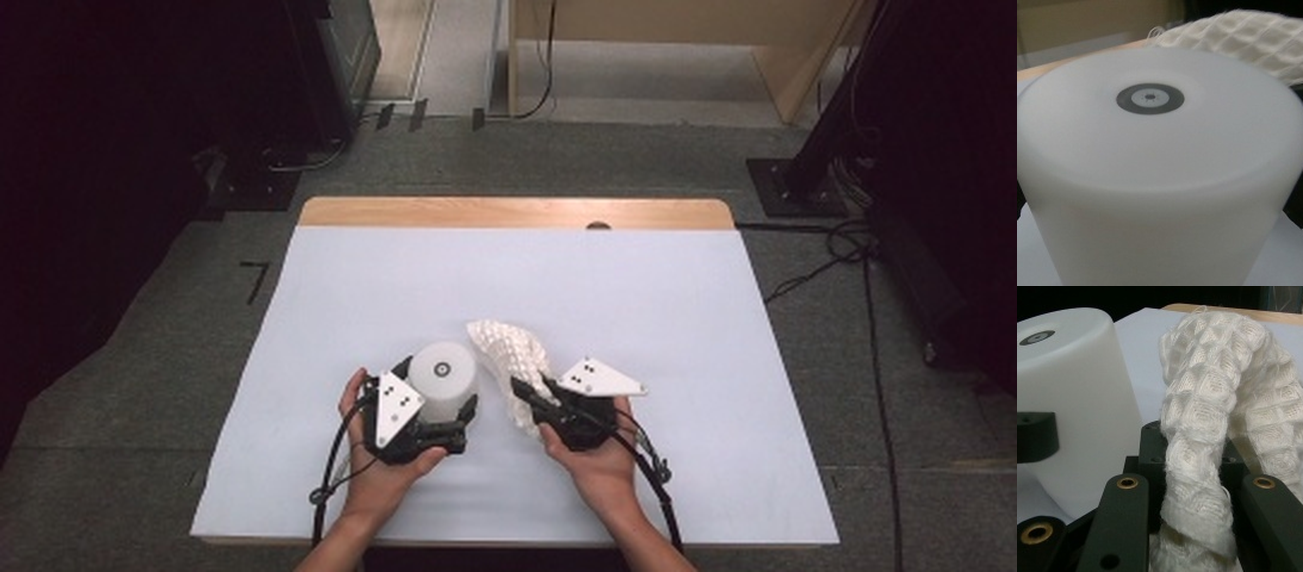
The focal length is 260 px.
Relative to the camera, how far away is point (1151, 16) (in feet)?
5.848

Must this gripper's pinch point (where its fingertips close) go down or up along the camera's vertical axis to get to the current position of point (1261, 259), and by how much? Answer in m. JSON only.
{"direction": "down", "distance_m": 0.069}

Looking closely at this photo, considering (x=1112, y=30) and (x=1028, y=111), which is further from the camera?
(x=1112, y=30)

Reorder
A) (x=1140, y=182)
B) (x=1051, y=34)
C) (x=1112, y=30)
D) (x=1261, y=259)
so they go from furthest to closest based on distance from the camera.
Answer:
(x=1112, y=30) > (x=1051, y=34) > (x=1261, y=259) > (x=1140, y=182)

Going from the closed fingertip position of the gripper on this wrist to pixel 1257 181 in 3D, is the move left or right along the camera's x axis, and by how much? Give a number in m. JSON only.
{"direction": "right", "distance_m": 0.023}

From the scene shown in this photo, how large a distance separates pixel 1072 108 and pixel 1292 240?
6.84 inches

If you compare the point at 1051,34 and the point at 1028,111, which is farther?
the point at 1051,34

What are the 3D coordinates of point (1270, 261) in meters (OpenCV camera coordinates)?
(0.065, 0.071, 0.166)

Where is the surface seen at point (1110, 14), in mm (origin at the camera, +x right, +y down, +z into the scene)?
(-317, -815, 1610)

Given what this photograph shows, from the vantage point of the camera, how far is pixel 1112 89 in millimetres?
64

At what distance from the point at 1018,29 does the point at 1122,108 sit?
63.40 inches

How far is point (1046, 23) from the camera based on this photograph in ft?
4.572

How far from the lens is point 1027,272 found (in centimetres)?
14.8

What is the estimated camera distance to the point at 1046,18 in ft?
4.527

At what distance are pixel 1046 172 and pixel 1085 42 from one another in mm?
1745

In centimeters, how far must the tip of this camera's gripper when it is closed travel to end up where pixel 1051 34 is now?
160.8

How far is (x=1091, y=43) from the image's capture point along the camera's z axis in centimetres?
163.0

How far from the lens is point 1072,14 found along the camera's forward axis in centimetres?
145.9

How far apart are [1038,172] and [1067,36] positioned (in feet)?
5.542

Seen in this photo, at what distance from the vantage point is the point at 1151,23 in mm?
1815

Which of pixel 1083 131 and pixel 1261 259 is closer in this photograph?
pixel 1083 131

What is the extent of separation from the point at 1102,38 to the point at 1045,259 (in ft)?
5.609

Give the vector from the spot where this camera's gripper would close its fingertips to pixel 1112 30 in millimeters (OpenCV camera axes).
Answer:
(-307, -745, 1563)

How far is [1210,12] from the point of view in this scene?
4.584ft

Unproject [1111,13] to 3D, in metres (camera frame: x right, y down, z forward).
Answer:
(-0.309, -0.821, 1.608)

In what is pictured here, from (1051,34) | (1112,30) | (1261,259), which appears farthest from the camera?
(1112,30)

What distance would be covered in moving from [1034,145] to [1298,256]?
0.578 feet
